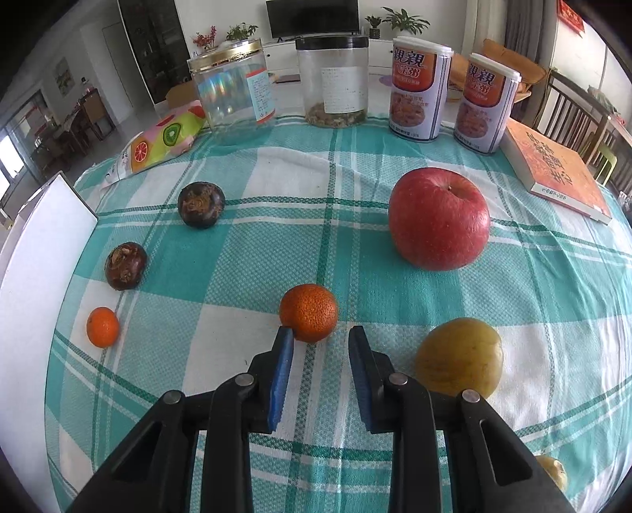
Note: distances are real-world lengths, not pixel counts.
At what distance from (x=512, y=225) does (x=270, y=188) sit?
227mm

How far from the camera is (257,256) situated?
171 mm

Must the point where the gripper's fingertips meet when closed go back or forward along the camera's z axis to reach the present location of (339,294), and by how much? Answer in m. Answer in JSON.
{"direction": "forward", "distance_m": 0.023}

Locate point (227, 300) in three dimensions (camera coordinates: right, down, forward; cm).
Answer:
(-6.3, 1.9, 15.6)

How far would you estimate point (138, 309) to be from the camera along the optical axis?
0.16 meters

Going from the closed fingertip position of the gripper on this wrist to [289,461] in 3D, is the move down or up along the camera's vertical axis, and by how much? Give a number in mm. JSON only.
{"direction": "down", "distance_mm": 69}

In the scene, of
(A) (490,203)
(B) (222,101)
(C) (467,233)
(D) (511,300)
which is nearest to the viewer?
(C) (467,233)

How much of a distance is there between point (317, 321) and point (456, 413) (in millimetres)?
81

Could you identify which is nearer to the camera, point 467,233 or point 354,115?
point 467,233

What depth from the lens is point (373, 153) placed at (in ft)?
0.73

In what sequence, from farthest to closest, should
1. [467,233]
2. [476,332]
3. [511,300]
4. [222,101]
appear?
[222,101] → [511,300] → [467,233] → [476,332]

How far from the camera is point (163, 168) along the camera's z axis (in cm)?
25.5

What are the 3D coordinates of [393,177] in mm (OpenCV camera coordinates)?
(67, -85, 202)

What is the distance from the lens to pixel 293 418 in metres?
0.12

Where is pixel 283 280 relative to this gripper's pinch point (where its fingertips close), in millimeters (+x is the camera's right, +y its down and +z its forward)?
(-25, -30, 31)

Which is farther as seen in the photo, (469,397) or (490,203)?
(490,203)

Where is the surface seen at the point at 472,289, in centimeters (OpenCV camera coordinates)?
(10.6, 1.2, 14.5)

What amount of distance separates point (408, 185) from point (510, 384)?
14.4 cm

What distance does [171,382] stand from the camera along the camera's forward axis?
0.13 m

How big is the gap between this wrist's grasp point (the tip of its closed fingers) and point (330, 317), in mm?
13

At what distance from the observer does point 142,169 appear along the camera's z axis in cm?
25.7

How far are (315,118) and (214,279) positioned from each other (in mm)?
226

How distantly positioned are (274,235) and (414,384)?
0.14 meters

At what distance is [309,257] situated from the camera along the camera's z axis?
0.17 meters

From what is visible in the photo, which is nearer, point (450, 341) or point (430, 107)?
point (450, 341)

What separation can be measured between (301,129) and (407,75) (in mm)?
141

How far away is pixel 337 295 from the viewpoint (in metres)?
0.15
